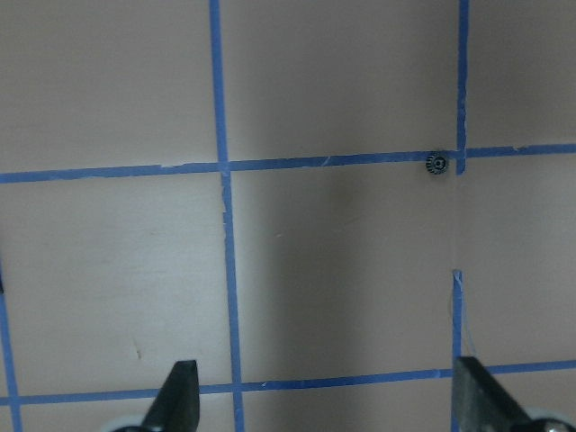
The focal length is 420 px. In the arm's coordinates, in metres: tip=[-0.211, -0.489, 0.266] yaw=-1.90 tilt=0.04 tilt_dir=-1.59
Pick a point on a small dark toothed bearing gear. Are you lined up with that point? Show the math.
Small dark toothed bearing gear: pixel (436, 162)
Going straight down, the gripper lands at: (294, 246)
Error right in the image ~ 0.147 m
Error up in the image ~ 0.084 m
Image right, in the arm's axes = (cos(yaw), sin(yaw)) = (cos(-1.90), sin(-1.90)) = (-0.323, -0.946)
Image up, in the arm's axes = (-sin(yaw), cos(yaw)) = (0.946, -0.323)
Move = error right * image right + error up * image up = 0.147 * (-0.323, -0.946) + 0.084 * (0.946, -0.323) = (0.032, -0.166) m
Target = tip + move = (-0.211, -0.489) + (0.032, -0.166) = (-0.179, -0.655) m
Length of the move = sqrt(0.032**2 + (-0.166)**2) = 0.169 m
Lined up (within 0.02 m)? 0.169 >= 0.02, so no
